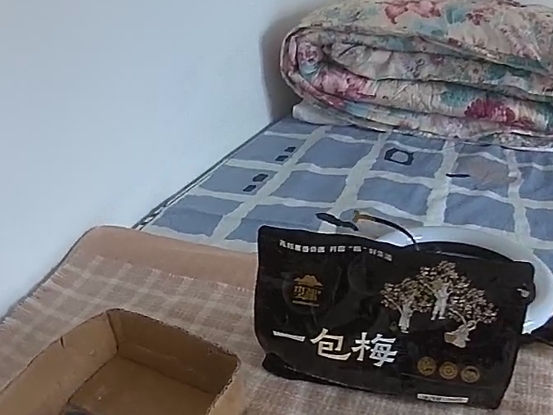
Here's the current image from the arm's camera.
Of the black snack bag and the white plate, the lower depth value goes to the black snack bag.
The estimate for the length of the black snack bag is 23.5 centimetres.
